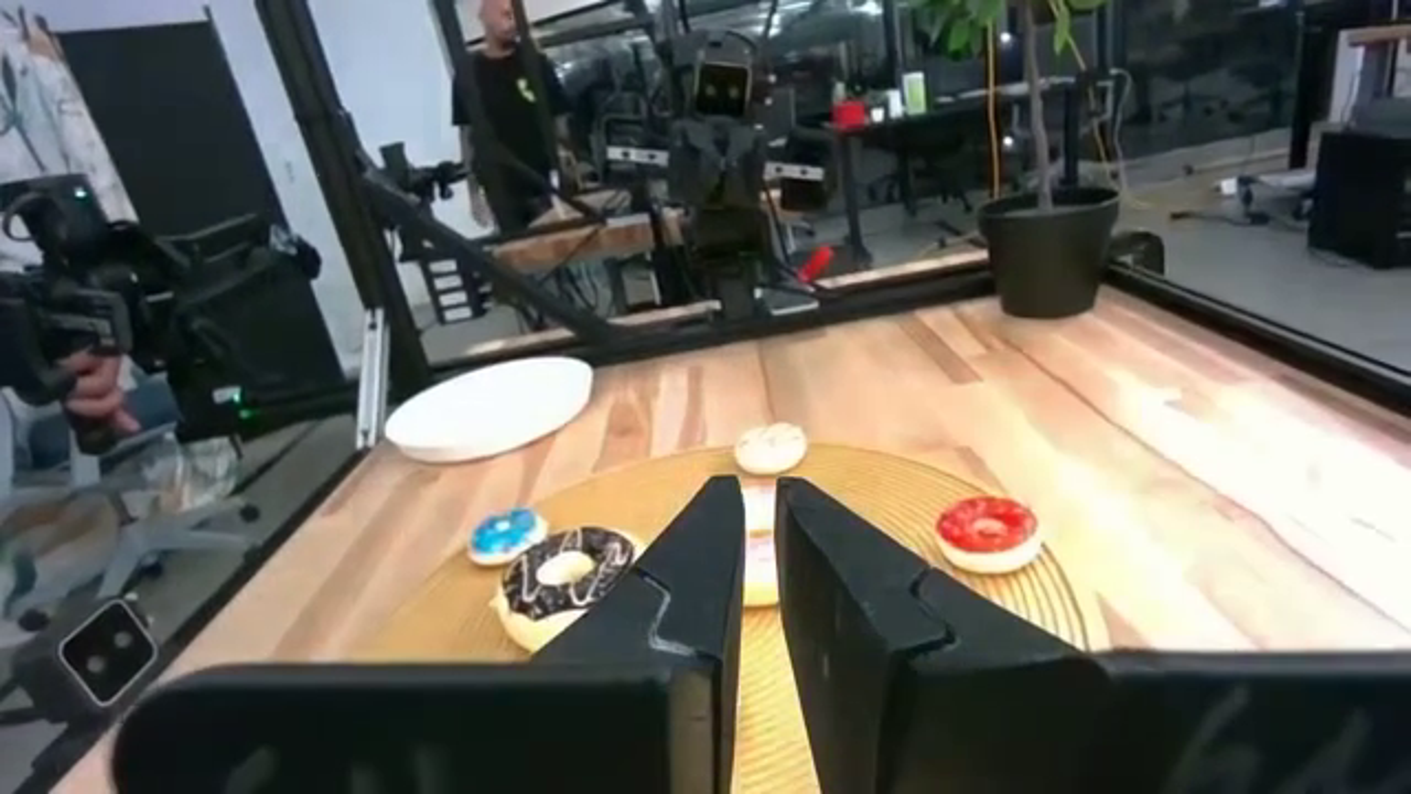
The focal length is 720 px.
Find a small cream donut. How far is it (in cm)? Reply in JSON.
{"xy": [772, 448], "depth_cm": 47.3}
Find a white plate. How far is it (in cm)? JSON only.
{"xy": [512, 400], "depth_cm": 69.5}
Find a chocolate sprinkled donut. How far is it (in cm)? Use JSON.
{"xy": [536, 598], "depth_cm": 34.0}
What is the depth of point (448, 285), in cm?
184.3
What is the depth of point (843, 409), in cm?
55.3
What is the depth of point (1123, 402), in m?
0.479
